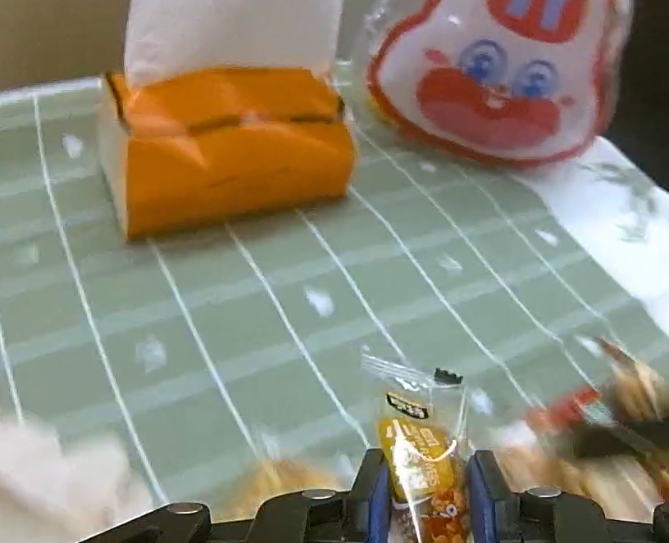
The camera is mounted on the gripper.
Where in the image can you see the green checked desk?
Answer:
(x=111, y=287)
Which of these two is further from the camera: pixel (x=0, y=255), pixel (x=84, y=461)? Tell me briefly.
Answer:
Pixel (x=0, y=255) is further away.
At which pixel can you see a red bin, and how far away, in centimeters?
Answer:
This photo doesn't show any red bin.
